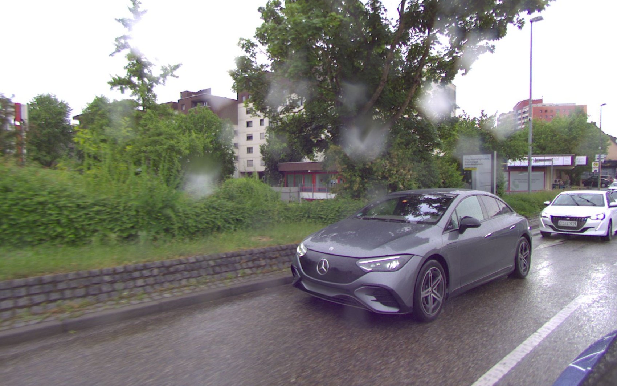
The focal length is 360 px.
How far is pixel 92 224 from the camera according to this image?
19.4ft

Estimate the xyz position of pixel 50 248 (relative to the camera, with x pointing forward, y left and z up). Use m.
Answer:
(4.89, 3.61, -0.74)

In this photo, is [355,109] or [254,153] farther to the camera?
[254,153]

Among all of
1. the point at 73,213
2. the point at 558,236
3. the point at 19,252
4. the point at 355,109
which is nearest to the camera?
the point at 19,252

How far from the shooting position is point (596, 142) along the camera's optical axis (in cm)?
5206

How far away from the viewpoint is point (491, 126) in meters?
17.4

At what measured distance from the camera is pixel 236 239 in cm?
653

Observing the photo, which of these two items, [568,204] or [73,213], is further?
[568,204]

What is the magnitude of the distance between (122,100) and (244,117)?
62.3 m

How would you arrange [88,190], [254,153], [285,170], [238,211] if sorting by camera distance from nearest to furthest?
1. [88,190]
2. [238,211]
3. [285,170]
4. [254,153]

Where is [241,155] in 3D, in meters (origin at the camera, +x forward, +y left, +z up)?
(78.42, 14.81, 7.96)

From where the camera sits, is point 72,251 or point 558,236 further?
point 558,236

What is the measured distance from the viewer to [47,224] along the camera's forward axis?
567 cm

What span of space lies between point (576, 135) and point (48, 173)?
6667cm

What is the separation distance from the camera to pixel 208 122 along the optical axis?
47.8 meters

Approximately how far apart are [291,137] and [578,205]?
32.0 ft

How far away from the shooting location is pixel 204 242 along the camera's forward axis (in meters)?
6.51

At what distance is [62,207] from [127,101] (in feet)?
41.4

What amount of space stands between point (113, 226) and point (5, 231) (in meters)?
1.49

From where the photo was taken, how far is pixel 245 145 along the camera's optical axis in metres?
77.4

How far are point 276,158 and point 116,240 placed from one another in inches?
1749

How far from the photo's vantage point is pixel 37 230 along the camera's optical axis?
18.4 feet

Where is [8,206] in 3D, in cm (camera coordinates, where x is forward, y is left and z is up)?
(542, 468, -20)
